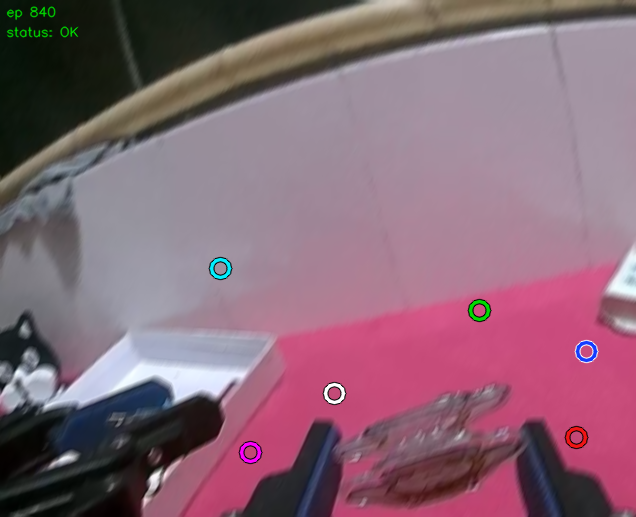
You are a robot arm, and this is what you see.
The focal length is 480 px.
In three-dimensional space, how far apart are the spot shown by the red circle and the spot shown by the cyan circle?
My estimate is 0.385 metres.

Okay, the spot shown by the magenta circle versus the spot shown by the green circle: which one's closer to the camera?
The spot shown by the magenta circle, by the look of it.

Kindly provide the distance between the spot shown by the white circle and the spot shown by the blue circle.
0.213 metres

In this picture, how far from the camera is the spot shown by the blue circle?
Around 0.324 metres.

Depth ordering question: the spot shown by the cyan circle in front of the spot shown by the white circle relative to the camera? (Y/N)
N

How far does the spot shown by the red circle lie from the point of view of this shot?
Somewhere near 0.256 metres.

